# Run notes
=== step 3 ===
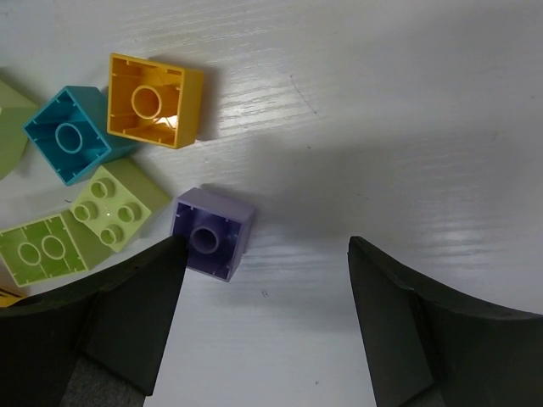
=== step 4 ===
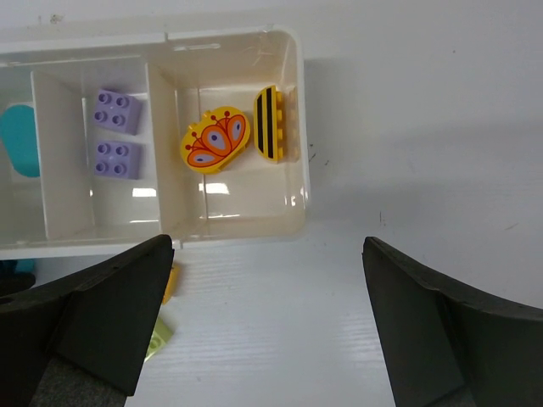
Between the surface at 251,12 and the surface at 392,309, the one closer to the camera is the surface at 392,309.
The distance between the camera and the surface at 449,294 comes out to 8 cm.
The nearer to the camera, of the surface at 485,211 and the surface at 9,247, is the surface at 9,247.
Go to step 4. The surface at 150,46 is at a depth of 23 cm.
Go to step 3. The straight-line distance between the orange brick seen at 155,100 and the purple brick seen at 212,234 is 6 cm.
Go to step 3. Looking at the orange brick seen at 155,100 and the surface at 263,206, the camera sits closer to the orange brick seen at 155,100.
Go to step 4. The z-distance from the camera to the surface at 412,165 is 31 cm.
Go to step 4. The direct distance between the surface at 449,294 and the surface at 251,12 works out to 31 cm.
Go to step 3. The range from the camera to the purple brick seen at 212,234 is 15 cm.
